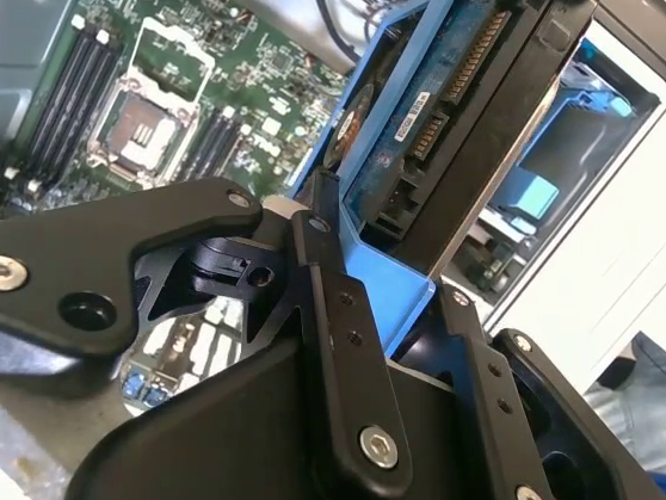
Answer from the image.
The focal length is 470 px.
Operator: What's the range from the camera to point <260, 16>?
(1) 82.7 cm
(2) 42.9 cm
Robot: 2
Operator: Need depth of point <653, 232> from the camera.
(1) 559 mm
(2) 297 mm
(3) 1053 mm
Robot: 1
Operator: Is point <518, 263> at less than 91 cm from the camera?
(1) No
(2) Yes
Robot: 2
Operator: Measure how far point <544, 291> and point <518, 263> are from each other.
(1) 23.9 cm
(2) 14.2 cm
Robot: 1
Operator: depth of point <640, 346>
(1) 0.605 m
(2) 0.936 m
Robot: 2
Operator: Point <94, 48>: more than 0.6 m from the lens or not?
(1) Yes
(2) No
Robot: 2
